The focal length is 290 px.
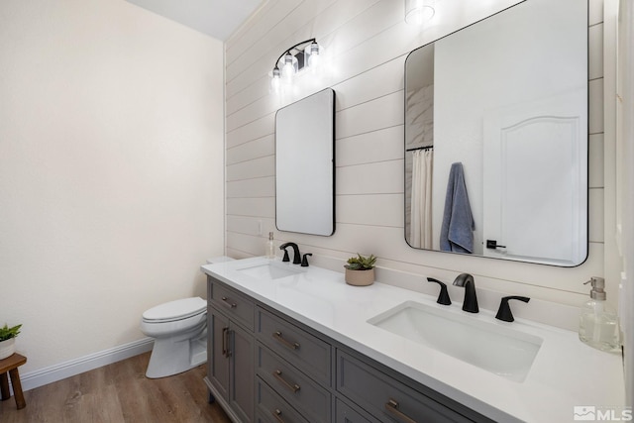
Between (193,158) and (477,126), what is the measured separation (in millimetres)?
2386

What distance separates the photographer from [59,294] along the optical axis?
208 centimetres

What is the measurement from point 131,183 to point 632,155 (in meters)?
2.79

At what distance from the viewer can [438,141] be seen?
3.97 ft

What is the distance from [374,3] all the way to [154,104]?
77.7 inches

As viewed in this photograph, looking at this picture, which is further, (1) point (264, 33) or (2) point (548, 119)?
(1) point (264, 33)

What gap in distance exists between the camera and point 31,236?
1.97 meters

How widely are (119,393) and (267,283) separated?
1.47 m

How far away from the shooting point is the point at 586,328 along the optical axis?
0.81m

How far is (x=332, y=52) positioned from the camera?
1683mm

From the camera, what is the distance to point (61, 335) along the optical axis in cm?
209

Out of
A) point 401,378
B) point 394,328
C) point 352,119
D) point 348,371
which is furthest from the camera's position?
point 352,119

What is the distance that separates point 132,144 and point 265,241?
4.49ft

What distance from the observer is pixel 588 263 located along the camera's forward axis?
0.88m

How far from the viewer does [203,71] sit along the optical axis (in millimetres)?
2732

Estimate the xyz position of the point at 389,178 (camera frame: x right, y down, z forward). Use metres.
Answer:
(0.36, -0.16, 1.40)

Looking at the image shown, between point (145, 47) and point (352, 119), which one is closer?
point (352, 119)

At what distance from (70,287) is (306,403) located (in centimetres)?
209

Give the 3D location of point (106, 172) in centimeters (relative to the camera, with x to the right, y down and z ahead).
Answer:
(-165, -30, 224)

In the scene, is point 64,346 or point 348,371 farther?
point 64,346

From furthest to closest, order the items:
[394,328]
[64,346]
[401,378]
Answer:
[64,346] > [394,328] > [401,378]

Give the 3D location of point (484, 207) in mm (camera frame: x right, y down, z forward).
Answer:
(635, -15, 1082)

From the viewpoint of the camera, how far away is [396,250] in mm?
1380
